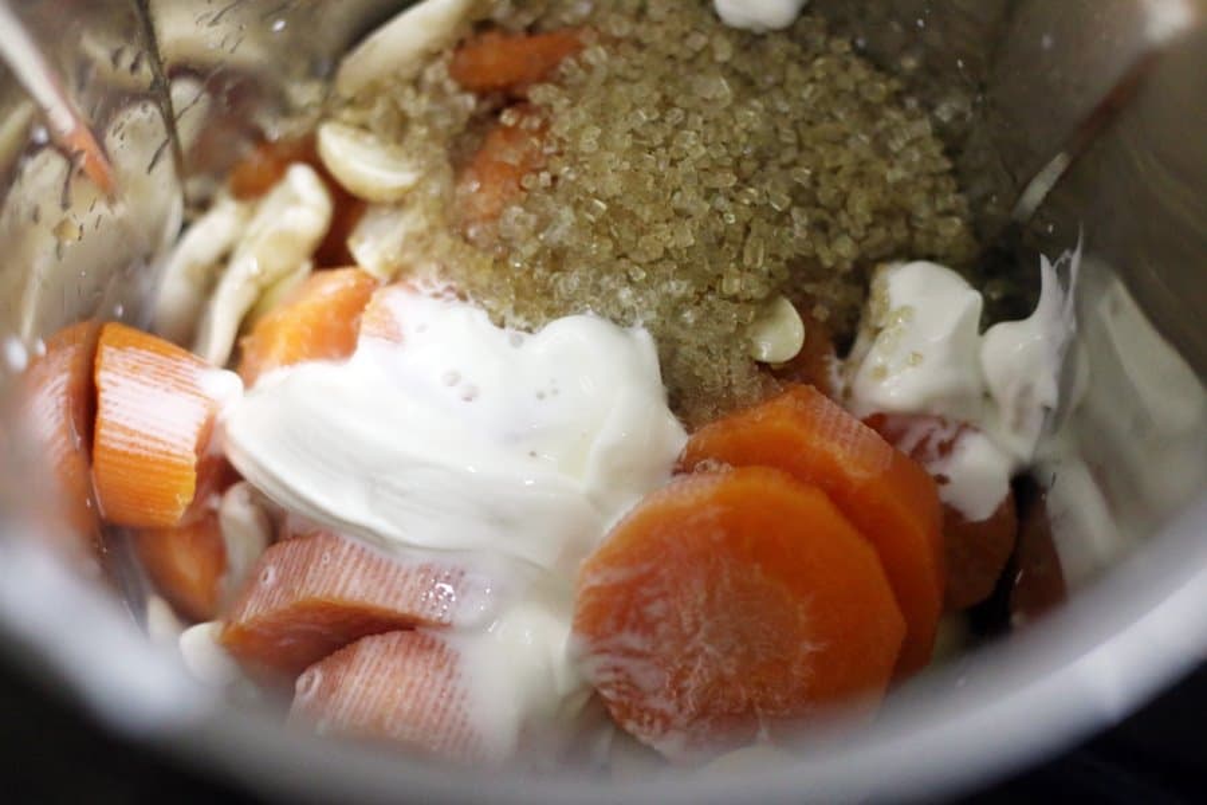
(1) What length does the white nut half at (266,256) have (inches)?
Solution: about 0.9 in
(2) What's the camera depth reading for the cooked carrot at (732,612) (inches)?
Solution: about 6.4 in
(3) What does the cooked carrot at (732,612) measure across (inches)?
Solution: about 1.1 in
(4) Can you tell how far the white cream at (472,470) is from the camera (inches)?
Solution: about 6.8 in
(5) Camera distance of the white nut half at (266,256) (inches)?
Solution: about 7.7 in
